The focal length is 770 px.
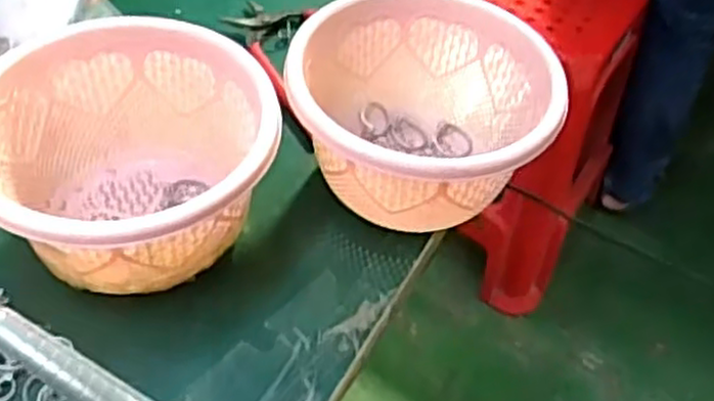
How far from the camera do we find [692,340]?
47.54 inches

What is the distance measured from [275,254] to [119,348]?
96 millimetres

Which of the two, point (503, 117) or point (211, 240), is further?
point (503, 117)

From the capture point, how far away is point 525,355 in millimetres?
1209

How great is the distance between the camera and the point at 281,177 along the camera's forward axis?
1.532 ft

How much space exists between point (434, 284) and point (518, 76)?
0.818 meters

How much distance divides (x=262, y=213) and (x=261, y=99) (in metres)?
0.090

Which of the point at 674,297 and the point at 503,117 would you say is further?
the point at 674,297

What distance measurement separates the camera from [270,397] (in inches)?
14.80

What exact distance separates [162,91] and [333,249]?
0.135 m

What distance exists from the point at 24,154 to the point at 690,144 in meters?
1.437

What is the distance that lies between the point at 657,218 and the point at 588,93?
615mm

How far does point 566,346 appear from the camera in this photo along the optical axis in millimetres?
1219

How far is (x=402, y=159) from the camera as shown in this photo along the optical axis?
374 mm

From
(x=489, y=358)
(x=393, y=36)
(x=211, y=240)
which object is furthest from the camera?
(x=489, y=358)

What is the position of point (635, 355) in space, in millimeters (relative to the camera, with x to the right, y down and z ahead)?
(457, 254, 1252)

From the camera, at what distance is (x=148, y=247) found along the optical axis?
356 millimetres

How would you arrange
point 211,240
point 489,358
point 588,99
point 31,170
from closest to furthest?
point 211,240 → point 31,170 → point 588,99 → point 489,358

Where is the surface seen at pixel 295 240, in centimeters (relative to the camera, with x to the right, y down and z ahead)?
(-3.5, 2.3, 43.8)

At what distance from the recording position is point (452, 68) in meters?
0.480

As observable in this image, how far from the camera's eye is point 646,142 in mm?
1245

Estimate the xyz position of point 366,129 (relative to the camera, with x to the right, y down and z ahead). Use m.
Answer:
(0.006, -0.045, 0.486)
